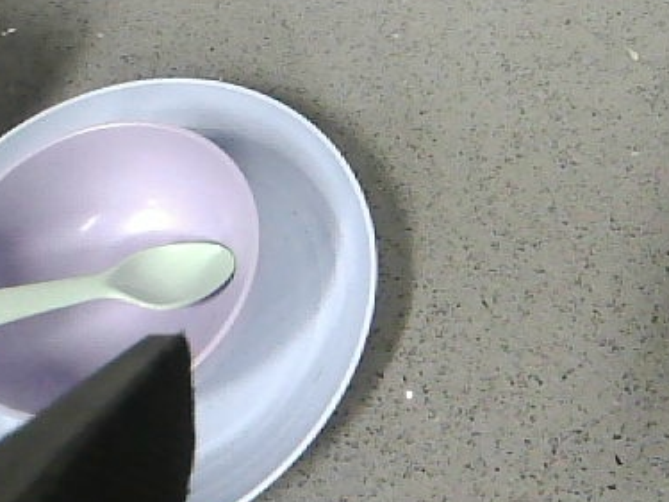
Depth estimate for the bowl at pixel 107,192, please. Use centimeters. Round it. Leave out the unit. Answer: 43
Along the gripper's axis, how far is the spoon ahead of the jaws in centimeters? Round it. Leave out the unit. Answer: 26
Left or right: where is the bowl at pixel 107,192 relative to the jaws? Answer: left
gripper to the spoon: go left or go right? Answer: left
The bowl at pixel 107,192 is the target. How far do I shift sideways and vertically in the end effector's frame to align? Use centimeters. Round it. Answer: left by 17, down by 9
